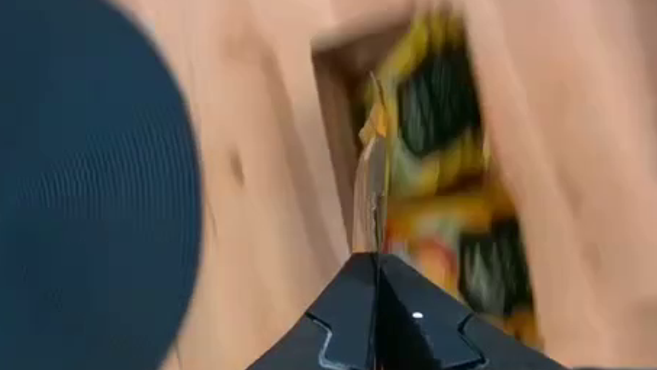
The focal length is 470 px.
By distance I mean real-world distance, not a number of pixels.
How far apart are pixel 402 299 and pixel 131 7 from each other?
34.4 cm

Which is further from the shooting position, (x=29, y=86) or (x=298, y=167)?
(x=29, y=86)

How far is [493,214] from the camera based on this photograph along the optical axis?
0.204 metres

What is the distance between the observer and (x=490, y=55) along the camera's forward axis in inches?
10.34

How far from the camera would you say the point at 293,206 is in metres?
0.299

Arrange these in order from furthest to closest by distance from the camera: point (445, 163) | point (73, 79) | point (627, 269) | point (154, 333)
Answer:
point (73, 79) > point (154, 333) > point (627, 269) > point (445, 163)

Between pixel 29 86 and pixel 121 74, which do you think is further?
pixel 29 86

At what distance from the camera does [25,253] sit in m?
0.373

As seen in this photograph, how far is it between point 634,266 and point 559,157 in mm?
67

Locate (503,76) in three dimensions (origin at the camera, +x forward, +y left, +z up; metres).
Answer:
(0.260, -0.097, 0.060)

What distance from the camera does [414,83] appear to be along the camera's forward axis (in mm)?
210

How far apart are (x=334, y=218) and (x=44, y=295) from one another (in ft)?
0.803

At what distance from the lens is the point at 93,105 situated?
354 millimetres

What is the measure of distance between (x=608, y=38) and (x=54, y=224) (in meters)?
0.391

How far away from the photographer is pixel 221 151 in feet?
1.045

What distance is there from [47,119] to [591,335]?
399 mm

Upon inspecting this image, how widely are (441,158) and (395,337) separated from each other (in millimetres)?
133

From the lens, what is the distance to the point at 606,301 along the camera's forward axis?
0.781 ft

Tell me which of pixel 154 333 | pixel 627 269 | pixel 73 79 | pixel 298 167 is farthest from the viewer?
pixel 73 79

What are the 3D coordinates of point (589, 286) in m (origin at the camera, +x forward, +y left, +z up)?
(0.241, -0.137, -0.053)

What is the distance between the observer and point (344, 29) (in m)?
0.292

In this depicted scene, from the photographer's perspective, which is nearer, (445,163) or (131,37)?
(445,163)

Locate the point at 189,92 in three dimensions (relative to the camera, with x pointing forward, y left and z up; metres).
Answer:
(0.329, 0.096, 0.064)
